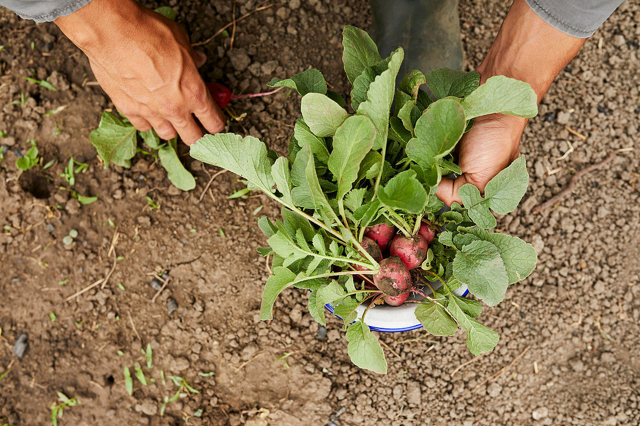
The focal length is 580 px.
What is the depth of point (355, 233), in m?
0.51
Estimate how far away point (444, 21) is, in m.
0.68
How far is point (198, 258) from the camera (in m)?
0.70
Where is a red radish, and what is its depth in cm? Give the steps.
Position in the image: (229, 96)
Endpoints: (211, 93), (281, 89)
Apparent size = sqrt((281 - 211)^2 + (93 - 89)^2) = 70 px
Actual size: about 8.1 cm
Depth = focal length * actual size / apparent size = 580 * 8.1 / 70 = 67.1 cm
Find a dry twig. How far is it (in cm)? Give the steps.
Position in the image: (230, 24)
Endpoints: (192, 46), (274, 4)
Apparent size = sqrt((274 - 192)^2 + (46 - 4)^2) = 92 px
Actual size: about 11.3 cm
Depth = focal length * actual size / apparent size = 580 * 11.3 / 92 = 71.2 cm
